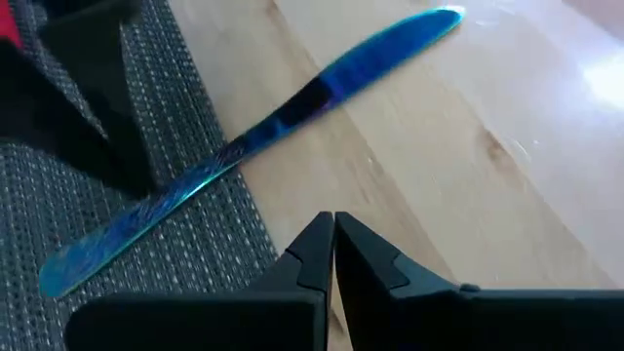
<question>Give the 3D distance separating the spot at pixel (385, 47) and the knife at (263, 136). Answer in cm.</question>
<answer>Approximately 7.3 centimetres</answer>
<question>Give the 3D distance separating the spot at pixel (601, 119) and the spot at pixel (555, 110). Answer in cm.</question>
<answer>Approximately 1.7 centimetres</answer>
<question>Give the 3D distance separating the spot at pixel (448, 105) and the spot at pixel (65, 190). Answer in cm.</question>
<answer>Approximately 19.3 centimetres</answer>
